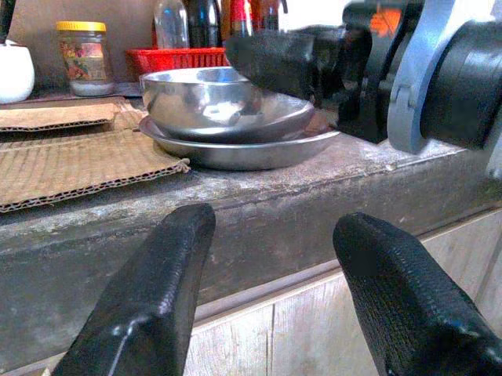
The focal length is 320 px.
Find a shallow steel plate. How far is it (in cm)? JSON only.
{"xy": [236, 151], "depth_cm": 20.7}
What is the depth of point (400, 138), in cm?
12.5
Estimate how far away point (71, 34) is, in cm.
49.9
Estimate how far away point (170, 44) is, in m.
0.478
